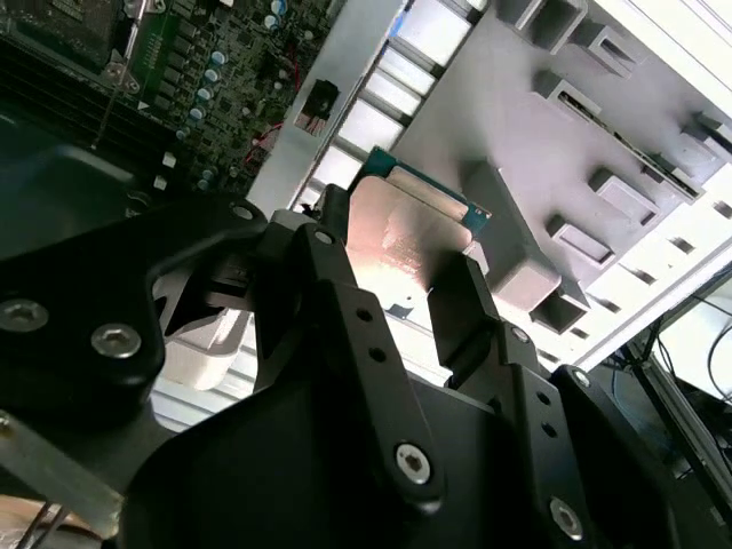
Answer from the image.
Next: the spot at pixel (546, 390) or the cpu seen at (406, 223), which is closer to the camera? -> The spot at pixel (546, 390)
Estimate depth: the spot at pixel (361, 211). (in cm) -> 14.3 centimetres
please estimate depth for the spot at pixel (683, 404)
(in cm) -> 113.7 centimetres
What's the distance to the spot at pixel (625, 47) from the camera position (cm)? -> 27.5 centimetres
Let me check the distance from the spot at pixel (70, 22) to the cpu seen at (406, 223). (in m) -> 0.276 metres
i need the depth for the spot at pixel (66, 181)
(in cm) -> 30.2 centimetres
